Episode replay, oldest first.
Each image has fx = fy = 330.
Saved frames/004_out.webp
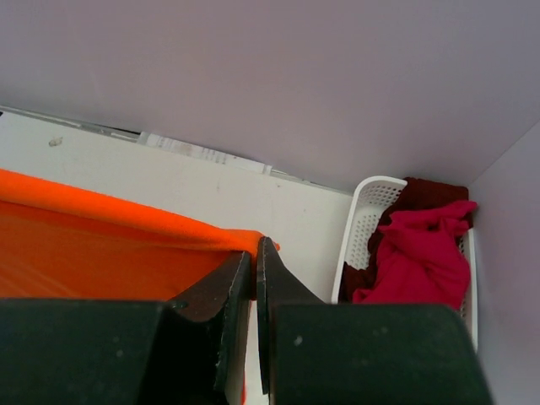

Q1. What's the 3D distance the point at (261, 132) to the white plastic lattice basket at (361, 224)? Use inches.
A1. 11.4

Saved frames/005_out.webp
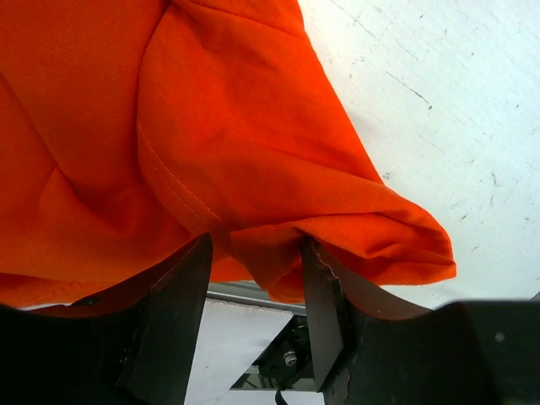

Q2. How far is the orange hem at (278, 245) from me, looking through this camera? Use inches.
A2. 5.6

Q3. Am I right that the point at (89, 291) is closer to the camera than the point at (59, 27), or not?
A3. nope

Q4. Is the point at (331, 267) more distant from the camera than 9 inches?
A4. nope

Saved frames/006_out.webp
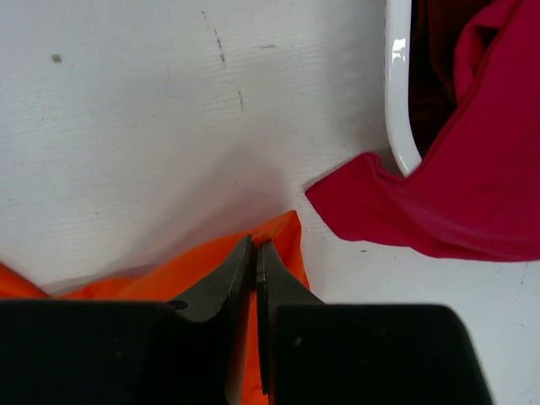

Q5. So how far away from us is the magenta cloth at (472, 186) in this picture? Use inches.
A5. 6.4

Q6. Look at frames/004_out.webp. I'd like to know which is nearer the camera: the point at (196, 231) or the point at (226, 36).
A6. point at (196, 231)

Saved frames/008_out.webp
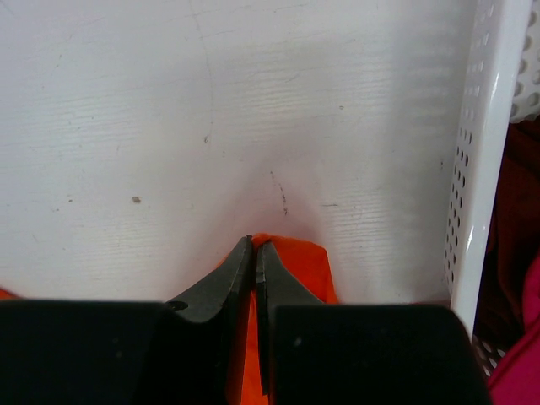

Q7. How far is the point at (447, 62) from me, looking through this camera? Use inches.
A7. 7.6

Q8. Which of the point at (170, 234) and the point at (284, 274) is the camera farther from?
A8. point at (170, 234)

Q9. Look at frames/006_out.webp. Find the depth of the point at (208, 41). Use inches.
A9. 8.6

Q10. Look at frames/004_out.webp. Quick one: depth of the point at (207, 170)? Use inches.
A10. 29.2

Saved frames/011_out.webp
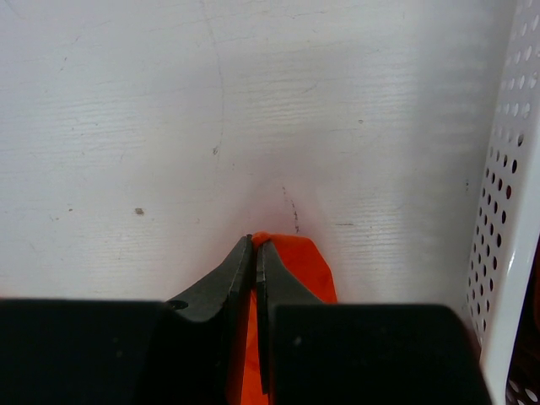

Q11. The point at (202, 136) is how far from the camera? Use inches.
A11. 8.3

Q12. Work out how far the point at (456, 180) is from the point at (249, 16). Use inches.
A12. 6.1

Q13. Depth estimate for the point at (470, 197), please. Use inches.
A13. 7.8

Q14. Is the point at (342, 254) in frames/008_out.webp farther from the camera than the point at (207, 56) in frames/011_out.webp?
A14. yep

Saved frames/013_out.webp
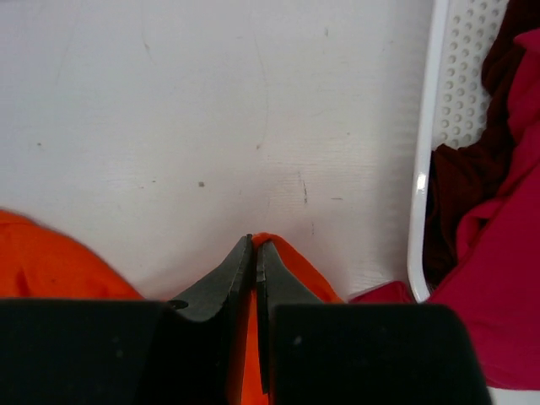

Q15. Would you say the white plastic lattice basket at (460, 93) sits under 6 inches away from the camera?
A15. nope

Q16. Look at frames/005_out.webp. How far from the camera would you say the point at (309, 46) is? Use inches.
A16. 5.2

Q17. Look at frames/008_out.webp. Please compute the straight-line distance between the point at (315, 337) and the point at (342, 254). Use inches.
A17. 8.6

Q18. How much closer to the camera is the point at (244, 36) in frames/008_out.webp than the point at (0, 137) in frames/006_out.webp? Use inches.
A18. 1.6

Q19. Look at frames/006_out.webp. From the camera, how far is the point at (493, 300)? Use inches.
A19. 11.6

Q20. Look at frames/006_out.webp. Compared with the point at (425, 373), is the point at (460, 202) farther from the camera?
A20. yep

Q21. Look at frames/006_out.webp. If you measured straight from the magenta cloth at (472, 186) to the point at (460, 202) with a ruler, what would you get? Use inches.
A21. 0.4

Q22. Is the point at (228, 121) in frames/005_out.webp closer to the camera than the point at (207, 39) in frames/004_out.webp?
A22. yep

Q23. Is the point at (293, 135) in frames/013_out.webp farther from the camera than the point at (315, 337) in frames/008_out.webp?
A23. yep

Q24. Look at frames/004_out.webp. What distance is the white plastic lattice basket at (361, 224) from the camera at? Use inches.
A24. 27.9

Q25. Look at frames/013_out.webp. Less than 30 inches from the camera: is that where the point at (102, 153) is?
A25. yep

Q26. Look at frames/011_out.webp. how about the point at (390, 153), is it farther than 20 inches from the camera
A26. nope

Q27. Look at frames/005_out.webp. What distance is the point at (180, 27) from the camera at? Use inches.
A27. 4.9

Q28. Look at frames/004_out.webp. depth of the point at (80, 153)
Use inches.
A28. 28.6

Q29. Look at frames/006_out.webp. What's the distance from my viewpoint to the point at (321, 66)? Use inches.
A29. 8.8

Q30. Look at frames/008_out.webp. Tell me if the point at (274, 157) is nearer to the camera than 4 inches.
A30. nope

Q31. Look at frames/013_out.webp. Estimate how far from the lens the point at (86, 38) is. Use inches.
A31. 14.6

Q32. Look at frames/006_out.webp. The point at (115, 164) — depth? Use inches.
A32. 9.8

